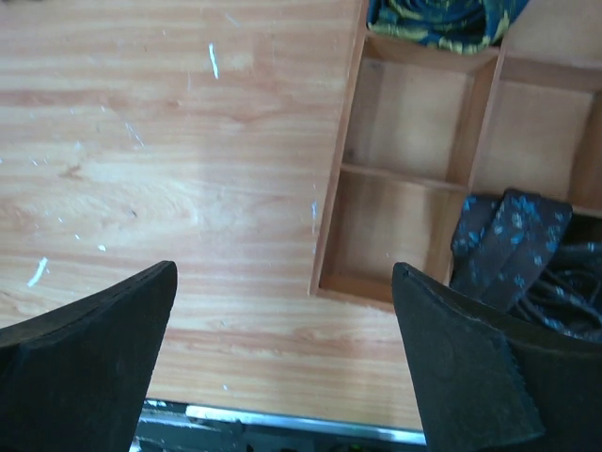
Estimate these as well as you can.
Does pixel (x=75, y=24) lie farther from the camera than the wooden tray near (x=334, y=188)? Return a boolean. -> true
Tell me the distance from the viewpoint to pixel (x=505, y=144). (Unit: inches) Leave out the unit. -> 10.4
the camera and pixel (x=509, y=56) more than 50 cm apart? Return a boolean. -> false
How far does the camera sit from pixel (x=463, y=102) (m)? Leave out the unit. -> 0.264
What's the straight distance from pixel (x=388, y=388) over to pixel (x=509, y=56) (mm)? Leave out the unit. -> 256
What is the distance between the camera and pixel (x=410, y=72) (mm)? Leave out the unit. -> 267
